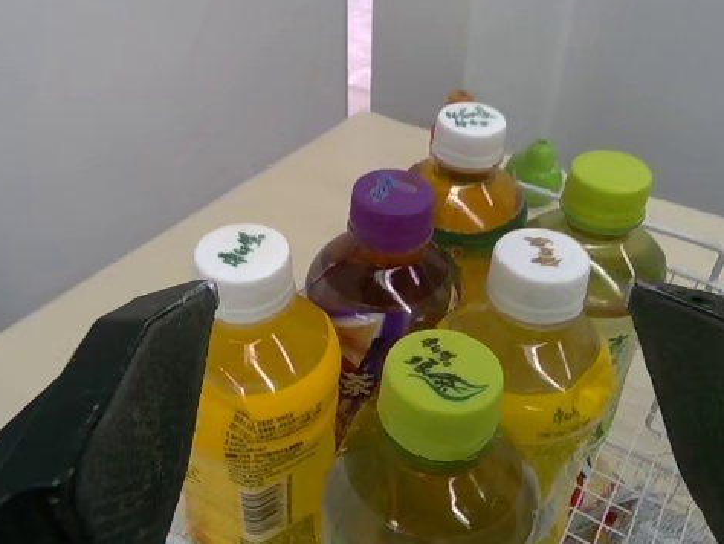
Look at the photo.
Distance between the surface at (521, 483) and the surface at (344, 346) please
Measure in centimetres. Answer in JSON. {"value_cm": 8.2}
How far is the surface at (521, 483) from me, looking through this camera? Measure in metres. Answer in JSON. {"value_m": 0.164}
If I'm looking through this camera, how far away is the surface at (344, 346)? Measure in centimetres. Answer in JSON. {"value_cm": 22.3}
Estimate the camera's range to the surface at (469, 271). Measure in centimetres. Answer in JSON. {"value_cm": 27.4}
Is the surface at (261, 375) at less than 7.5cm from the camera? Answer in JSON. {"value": false}
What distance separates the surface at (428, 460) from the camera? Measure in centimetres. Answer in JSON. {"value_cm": 15.1}
